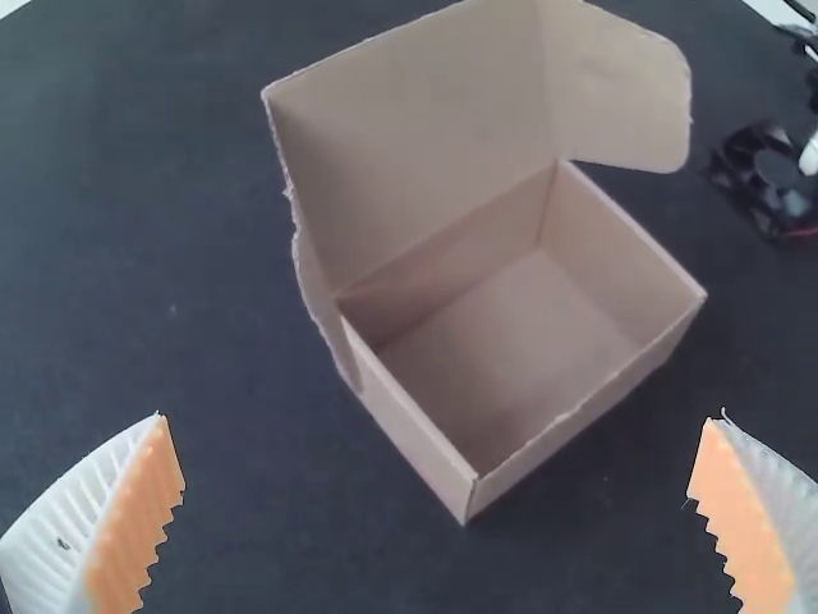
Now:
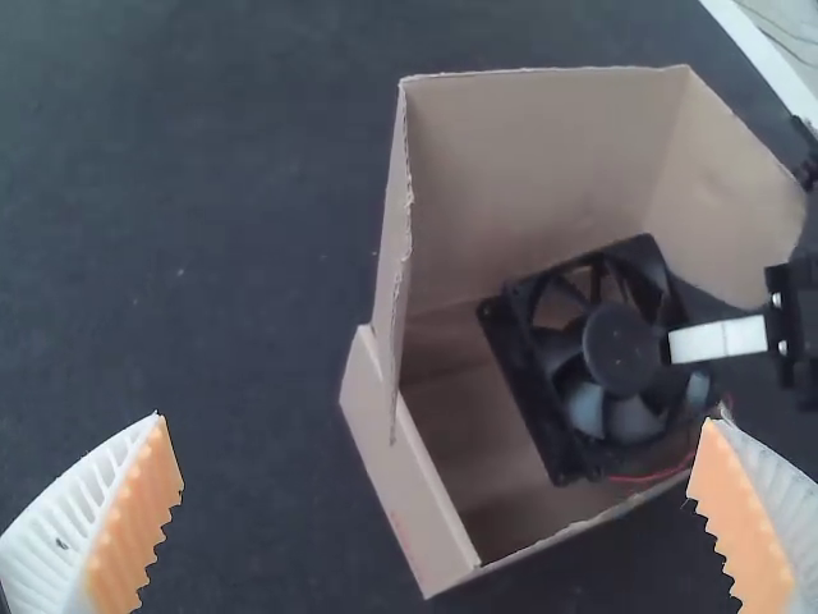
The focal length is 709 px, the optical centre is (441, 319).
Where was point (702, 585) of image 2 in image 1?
hidden
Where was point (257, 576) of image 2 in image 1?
[308, 548]
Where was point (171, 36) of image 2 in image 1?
[103, 104]
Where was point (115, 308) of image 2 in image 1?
[125, 358]
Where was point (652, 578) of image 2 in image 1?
[675, 447]
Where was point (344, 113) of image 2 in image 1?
hidden
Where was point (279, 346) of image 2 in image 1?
[272, 340]
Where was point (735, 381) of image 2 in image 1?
[709, 238]
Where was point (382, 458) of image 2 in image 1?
[381, 409]
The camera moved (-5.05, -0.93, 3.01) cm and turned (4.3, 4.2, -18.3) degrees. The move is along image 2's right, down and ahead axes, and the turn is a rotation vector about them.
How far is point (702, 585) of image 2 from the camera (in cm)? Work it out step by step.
Match in image 1: hidden, so can't triangulate
Depth ~ 40.0 cm
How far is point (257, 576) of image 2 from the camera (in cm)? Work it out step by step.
Match in image 1: (308, 548)
Lens distortion: too large to triangulate
Depth ~ 34.1 cm
